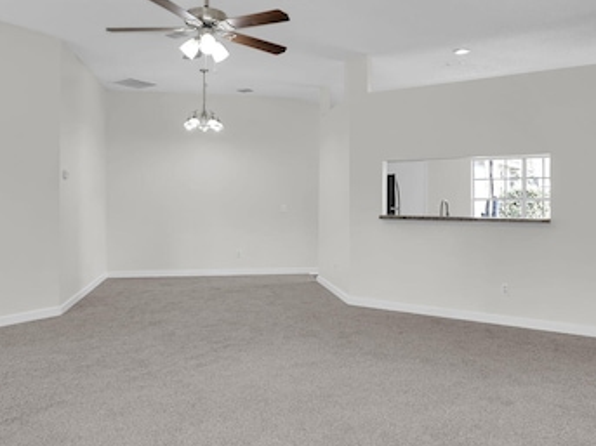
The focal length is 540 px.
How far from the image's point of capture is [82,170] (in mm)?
6738

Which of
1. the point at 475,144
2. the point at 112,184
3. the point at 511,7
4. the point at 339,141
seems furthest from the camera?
the point at 112,184

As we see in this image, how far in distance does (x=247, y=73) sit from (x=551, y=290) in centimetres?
450

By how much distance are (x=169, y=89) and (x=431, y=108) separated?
4.28 m

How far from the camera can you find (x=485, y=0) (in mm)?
4424

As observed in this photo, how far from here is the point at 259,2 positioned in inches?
177

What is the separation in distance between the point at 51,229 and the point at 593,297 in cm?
531

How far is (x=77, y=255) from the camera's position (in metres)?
6.58

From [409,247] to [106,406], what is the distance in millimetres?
3629

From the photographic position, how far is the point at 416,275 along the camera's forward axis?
5866 mm

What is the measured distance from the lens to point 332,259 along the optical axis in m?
7.32

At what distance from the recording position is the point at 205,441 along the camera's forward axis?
2786 mm

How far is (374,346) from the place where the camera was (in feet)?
14.9

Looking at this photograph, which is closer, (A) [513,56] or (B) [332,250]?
(A) [513,56]

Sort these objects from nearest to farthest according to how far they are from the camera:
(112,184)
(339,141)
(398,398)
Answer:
(398,398)
(339,141)
(112,184)

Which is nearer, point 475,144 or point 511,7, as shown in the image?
point 511,7

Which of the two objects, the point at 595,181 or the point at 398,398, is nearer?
the point at 398,398

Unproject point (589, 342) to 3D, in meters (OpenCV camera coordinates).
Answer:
(2.51, 1.02, 4.66)

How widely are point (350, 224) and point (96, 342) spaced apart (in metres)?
3.05

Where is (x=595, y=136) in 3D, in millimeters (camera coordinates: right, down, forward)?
(2698, -793, 4841)

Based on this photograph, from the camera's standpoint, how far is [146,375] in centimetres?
382

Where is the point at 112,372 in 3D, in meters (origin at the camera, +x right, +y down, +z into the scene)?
(-1.31, 1.05, 3.90)

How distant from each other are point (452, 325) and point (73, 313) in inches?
155
